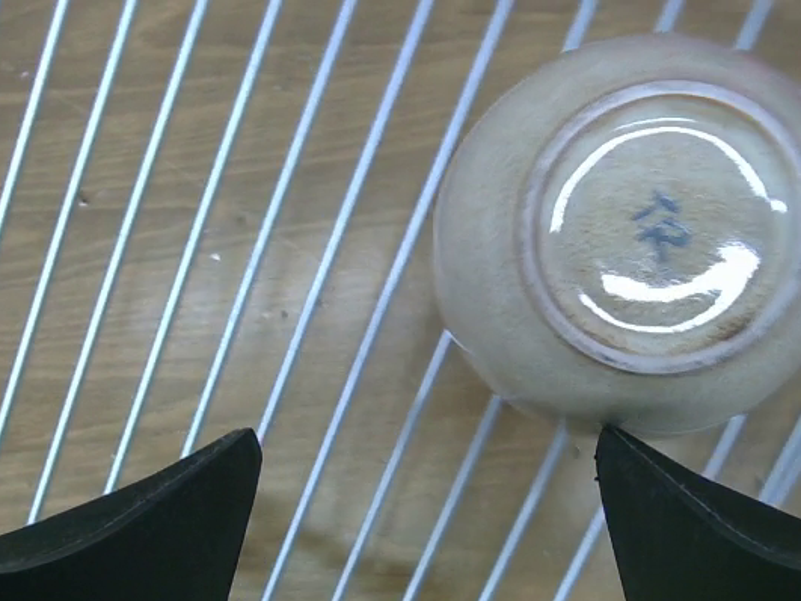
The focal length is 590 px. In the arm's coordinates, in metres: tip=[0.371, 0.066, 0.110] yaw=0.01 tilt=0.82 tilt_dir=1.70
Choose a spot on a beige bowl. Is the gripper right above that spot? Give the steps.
Beige bowl: pixel (644, 212)
Spot straight below the gripper: (465, 399)
Offset right in the picture ≈ 0.051 m
Offset up in the picture ≈ 0.052 m
Picture right, in the arm's axes = (cos(yaw), sin(yaw)) = (cos(0.01), sin(0.01)) = (1.000, 0.010)
Picture up, in the arm's axes = (-sin(yaw), cos(yaw)) = (-0.010, 1.000)
Move = offset right · picture right + offset up · picture up = 0.051 · (1.000, 0.010) + 0.052 · (-0.010, 1.000) = (0.050, 0.053) m
New position = tip + move = (0.371, 0.066) + (0.050, 0.053) = (0.421, 0.119) m
Distance to move = √(0.050² + 0.053²) = 0.073 m
Lined up (within 0.02 m)? 0.073 ≥ 0.02, so no
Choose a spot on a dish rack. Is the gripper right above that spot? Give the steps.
Dish rack: pixel (201, 177)
Spot straight below the gripper: (465, 399)
Offset right in the picture ≈ -0.108 m
Offset up in the picture ≈ 0.093 m
Picture right, in the arm's axes = (cos(yaw), sin(yaw)) = (cos(0.01), sin(0.01)) = (1.000, 0.010)
Picture up, in the arm's axes = (-sin(yaw), cos(yaw)) = (-0.010, 1.000)
Move = offset right · picture right + offset up · picture up = -0.108 · (1.000, 0.010) + 0.093 · (-0.010, 1.000) = (-0.109, 0.092) m
New position = tip + move = (0.371, 0.066) + (-0.109, 0.092) = (0.262, 0.158) m
Distance to move = √((-0.109)² + 0.092²) = 0.143 m
Lined up (within 0.02 m)? 0.143 ≥ 0.02, so no
